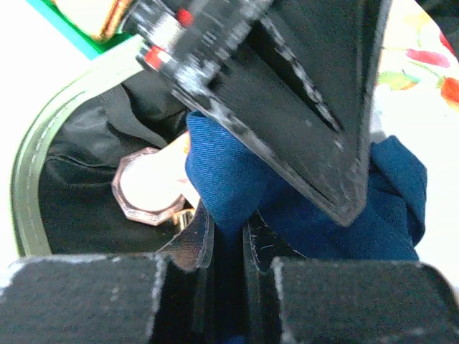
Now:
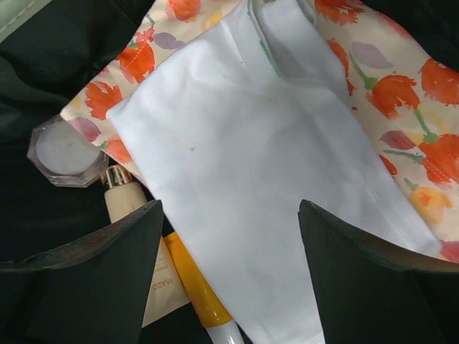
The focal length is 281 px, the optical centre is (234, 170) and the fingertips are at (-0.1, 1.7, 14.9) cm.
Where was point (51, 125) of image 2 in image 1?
[138, 158]
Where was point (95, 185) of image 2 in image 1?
[166, 224]
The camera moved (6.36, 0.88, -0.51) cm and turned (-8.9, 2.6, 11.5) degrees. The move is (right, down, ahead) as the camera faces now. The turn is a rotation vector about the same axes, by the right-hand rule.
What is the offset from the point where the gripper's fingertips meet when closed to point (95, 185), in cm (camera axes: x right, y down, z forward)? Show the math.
In image 1: (166, 224)
Lens distortion: small
With the camera's turn undone = (166, 224) rotated by (8.9, -2.6, -11.5) degrees = (162, 194)
Shift in x = 162 - 95 = 67 px
Pixels from centre = 162 - 234 = -72 px
Depth = (focal length * move right - pixels from centre * move ahead) / shift = (281 * 6.36 - (-72) * (-0.51)) / 67 = (1787.16 - 36.72) / 67 = 1750.44 / 67 = 26.1 cm
Right of the camera = (x - centre x) * depth / focal length = (95 - 234) * 26.1 / 281 = -12.9 cm
Down from the camera = (y - centre y) * depth / focal length = (185 - 170) * 26.1 / 281 = 1.4 cm
From the fingertips = (right, down, depth) - fingertips = (-12.9, 1.4, 26.1) - (-0.1, 1.7, 14.9) = (-12.8, -0.3, 11.2) cm
Would closing now pinch that exact spot? no
